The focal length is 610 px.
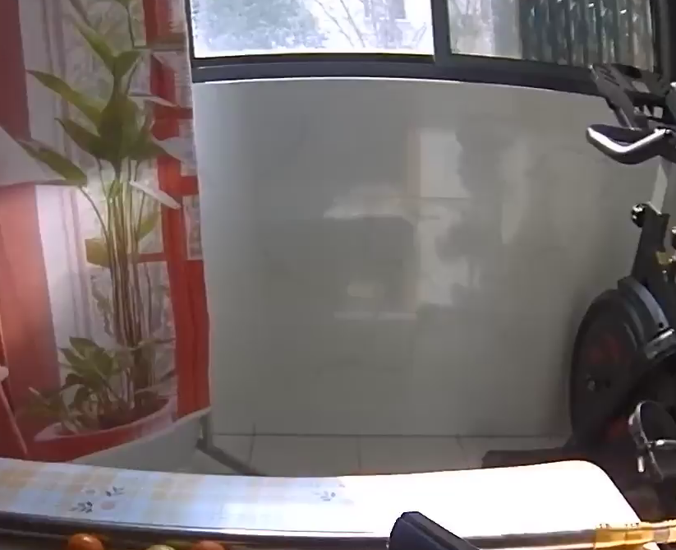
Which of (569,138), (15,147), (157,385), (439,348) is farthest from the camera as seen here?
(439,348)

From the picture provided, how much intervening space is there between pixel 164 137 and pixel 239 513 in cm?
88.4

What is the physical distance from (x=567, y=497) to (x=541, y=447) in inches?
42.04

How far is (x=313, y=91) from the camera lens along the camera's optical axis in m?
1.50

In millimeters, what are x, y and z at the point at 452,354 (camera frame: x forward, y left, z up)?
(1685, -324, -211)

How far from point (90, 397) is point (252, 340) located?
517mm

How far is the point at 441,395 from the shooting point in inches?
67.31

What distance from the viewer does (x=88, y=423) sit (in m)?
1.21

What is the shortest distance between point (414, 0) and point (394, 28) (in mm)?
102

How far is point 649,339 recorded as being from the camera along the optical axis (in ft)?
3.90

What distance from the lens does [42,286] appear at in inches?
43.08

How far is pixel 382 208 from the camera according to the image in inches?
62.16

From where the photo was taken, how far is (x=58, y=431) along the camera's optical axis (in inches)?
45.79

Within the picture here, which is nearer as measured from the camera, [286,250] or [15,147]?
[15,147]

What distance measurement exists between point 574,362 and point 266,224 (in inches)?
35.04

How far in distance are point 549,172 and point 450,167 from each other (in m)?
0.28

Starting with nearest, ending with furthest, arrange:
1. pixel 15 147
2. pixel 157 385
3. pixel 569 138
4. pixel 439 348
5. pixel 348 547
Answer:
pixel 348 547
pixel 15 147
pixel 157 385
pixel 569 138
pixel 439 348

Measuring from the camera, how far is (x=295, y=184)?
5.070 ft

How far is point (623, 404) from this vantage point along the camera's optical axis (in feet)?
4.10

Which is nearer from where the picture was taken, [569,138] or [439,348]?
[569,138]

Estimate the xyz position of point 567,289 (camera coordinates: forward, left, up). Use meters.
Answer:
(1.642, -0.648, -0.021)

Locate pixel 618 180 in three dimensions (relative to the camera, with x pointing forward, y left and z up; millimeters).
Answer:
(1565, -785, 280)
